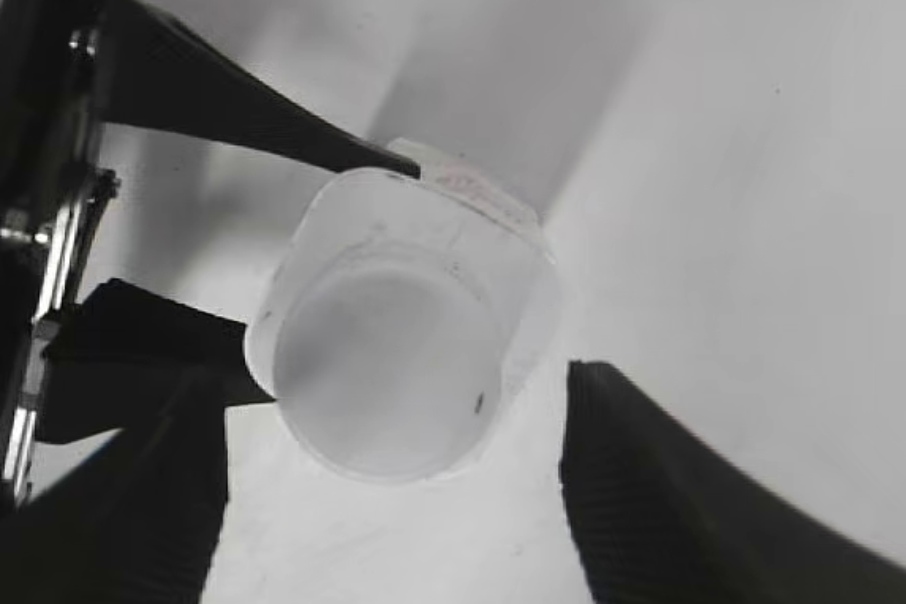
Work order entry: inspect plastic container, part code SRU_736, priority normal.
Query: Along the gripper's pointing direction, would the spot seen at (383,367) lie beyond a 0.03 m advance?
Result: no
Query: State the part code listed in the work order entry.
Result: The part code listed is SRU_736.
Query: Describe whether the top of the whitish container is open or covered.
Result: The whitish container is open at the top.
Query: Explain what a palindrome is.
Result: A palindrome is a word or phrase that reads the same forwards and backwards.
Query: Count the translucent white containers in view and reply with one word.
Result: One
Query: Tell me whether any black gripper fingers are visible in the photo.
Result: Yes, there are.
